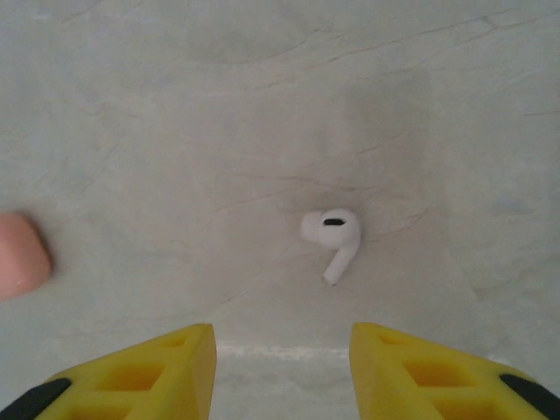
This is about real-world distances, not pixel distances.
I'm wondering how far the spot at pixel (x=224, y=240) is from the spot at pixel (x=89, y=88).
Somewhere around 3.6in.
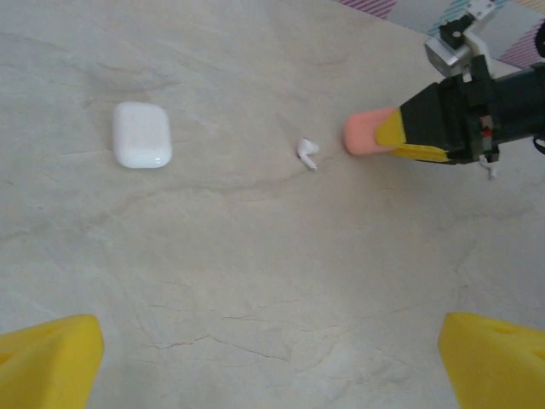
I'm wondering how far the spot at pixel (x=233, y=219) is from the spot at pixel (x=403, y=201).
Somewhere around 7.5in.
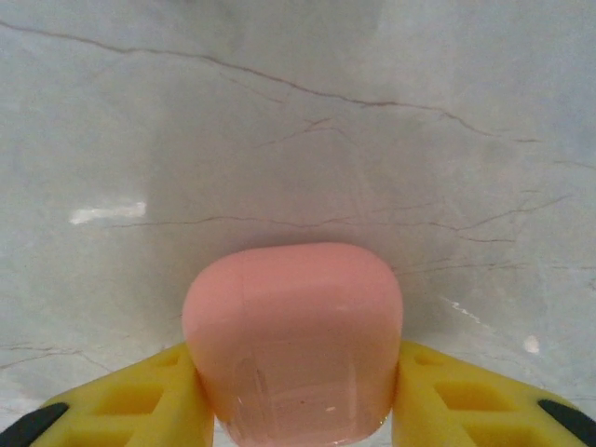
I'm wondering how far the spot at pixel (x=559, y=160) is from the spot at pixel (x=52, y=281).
Somewhere around 4.3in.
